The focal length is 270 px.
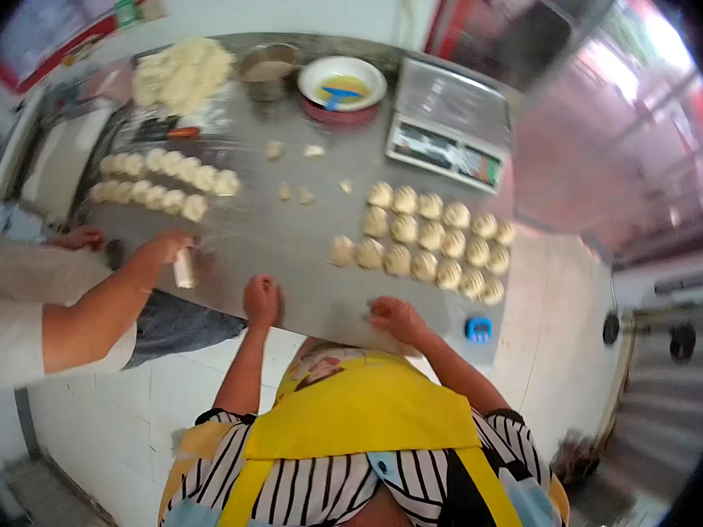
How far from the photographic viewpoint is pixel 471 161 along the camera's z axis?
2.070 feet

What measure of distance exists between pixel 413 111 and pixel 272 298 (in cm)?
57.4

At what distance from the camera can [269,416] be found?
0.877ft

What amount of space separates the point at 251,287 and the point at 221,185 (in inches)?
10.92

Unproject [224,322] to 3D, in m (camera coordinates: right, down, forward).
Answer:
(-0.546, 0.256, 1.060)

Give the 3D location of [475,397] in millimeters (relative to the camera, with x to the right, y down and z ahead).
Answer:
(213, 224, 382)

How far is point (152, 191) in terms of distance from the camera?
22.00 inches

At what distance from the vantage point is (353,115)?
0.710m

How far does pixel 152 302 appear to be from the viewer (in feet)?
1.822

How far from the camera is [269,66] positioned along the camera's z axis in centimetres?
62.1

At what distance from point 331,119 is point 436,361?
2.269ft

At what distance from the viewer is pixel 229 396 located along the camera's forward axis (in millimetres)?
386

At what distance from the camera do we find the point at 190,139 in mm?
636

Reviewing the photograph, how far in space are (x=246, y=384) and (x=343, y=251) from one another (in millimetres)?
339

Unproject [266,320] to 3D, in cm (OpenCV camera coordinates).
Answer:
(-16.7, 11.2, 50.8)

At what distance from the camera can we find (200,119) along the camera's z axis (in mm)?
652

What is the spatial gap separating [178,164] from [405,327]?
2.293ft
